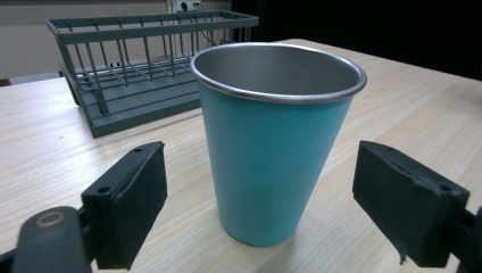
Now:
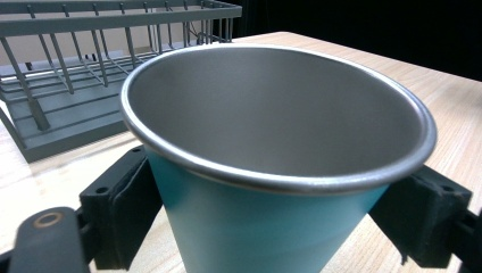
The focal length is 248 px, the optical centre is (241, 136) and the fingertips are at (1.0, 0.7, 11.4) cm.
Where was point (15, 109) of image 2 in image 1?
[84, 98]
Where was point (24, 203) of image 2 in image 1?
[91, 165]
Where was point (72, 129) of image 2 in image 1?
[123, 114]
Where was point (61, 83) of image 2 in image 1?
[117, 79]
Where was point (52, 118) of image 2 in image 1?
[110, 106]
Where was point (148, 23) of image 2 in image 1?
[182, 32]
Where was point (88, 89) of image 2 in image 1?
[134, 84]
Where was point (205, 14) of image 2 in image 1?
[227, 24]
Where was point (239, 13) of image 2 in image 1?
[256, 22]
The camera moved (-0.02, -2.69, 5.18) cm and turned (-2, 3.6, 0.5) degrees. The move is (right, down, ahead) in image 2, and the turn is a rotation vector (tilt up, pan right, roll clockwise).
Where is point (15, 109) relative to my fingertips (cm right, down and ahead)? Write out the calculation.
In image 1: (84, 98)
Lens distortion: small
With the camera's turn undone = (84, 98) rotated by (2, -3.6, -0.5) degrees = (60, 89)
Shift in x = 60 - 15 = 45 px
Pixels from centre = 60 - 241 = -181 px
Depth = (focal length · move right - pixels from centre · move ahead) / shift = (248 · (-0.02) - (-181) · 5.18) / 45 = (-4.96 - (-937.58)) / 45 = 932.62 / 45 = 20.7 cm
Right of the camera ≈ -19.1 cm
Down from the camera ≈ -2.3 cm
From the fingertips = (right, down, depth) - fingertips = (-19.1, -2.3, 20.7) - (1.0, 0.7, 11.4) = (-20.1, -3.0, 9.3) cm
Is that point where the fingertips would close? no
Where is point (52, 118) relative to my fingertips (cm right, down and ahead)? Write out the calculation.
In image 1: (110, 106)
Lens distortion: small
With the camera's turn undone = (110, 106) rotated by (2, -3.6, -0.5) degrees = (88, 97)
Shift in x = 88 - 52 = 36 px
Pixels from centre = 88 - 241 = -153 px
Depth = (focal length · move right - pixels from centre · move ahead) / shift = (248 · (-0.02) - (-153) · 5.18) / 36 = (-4.96 - (-792.54)) / 36 = 787.58 / 36 = 21.9 cm
Right of the camera ≈ -16.9 cm
Down from the camera ≈ -1.6 cm
From the fingertips = (right, down, depth) - fingertips = (-16.9, -1.6, 21.9) - (1.0, 0.7, 11.4) = (-17.9, -2.3, 10.5) cm
Is that point where the fingertips would close? no
